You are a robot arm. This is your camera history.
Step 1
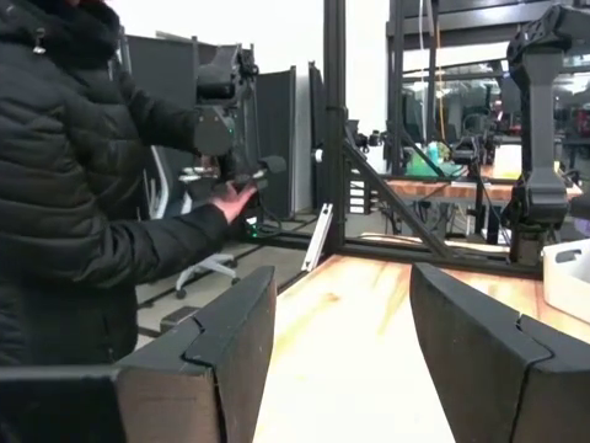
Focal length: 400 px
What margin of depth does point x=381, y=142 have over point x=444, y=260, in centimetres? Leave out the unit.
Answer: 177.2
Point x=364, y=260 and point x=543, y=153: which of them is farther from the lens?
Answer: point x=364, y=260
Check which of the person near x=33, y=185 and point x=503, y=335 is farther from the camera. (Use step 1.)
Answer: person near x=33, y=185
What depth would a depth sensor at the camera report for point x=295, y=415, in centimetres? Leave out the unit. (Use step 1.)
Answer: 37.5
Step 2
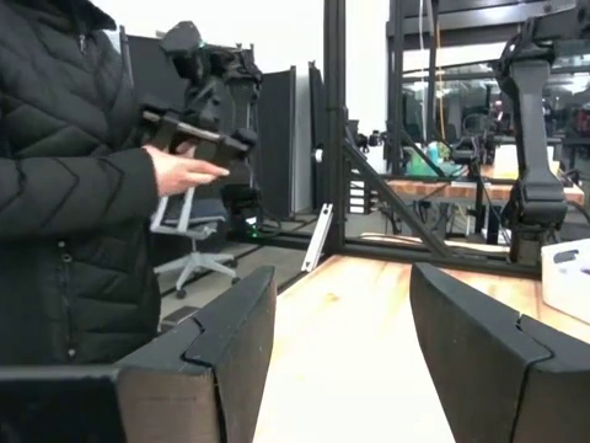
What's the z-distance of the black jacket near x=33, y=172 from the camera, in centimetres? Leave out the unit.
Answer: 43.5
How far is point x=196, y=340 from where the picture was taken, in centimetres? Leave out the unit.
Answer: 6.6
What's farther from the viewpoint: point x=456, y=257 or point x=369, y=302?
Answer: point x=456, y=257
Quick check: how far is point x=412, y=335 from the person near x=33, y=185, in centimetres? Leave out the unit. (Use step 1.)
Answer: 48.4
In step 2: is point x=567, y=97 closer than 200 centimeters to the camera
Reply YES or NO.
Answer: NO.
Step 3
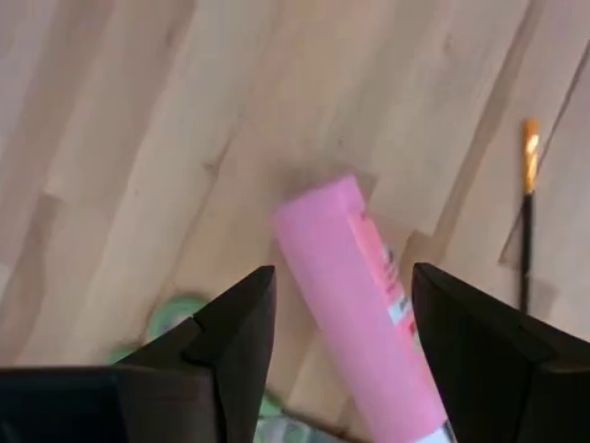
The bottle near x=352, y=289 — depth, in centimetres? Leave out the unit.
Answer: 19.2
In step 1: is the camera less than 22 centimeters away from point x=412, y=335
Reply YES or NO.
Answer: NO.
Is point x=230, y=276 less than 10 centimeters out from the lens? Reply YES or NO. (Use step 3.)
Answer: NO.
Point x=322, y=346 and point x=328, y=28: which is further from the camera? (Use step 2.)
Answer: point x=328, y=28
